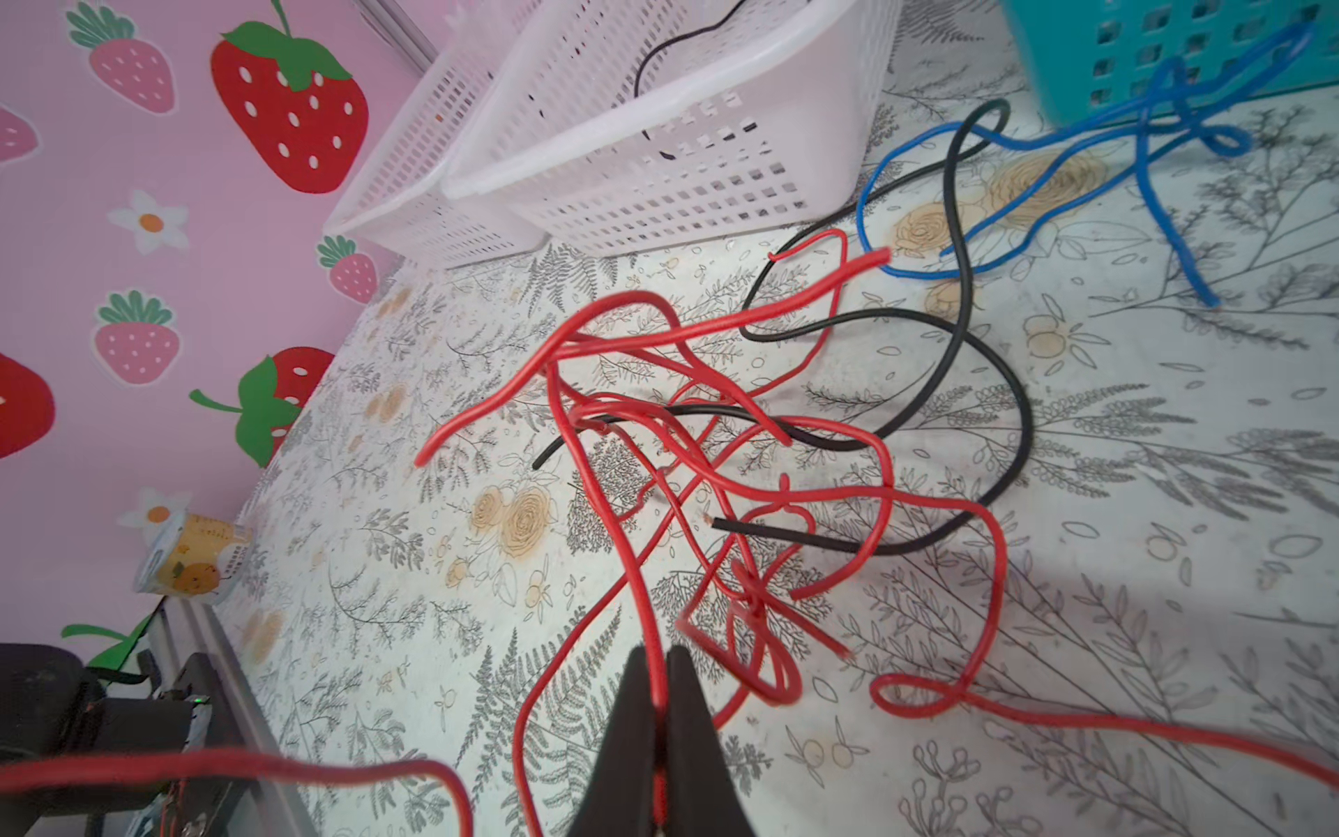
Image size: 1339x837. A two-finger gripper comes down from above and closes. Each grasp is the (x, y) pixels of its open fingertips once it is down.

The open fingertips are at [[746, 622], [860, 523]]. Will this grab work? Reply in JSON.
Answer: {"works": false, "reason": "blocked"}

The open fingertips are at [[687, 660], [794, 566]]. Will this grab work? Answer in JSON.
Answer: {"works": true}

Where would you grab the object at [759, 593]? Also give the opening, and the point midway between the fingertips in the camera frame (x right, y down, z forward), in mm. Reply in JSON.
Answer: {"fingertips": [[706, 644], [821, 637]], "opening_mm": 44, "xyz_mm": [36, 78, 170]}

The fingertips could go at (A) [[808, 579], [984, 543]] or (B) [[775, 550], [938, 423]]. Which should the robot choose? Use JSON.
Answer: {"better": "B", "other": "slips"}

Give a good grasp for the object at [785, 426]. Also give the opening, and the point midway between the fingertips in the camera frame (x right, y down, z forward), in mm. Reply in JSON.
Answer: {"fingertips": [[785, 521], [925, 448]], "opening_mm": 56, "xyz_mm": [71, 27, 175]}

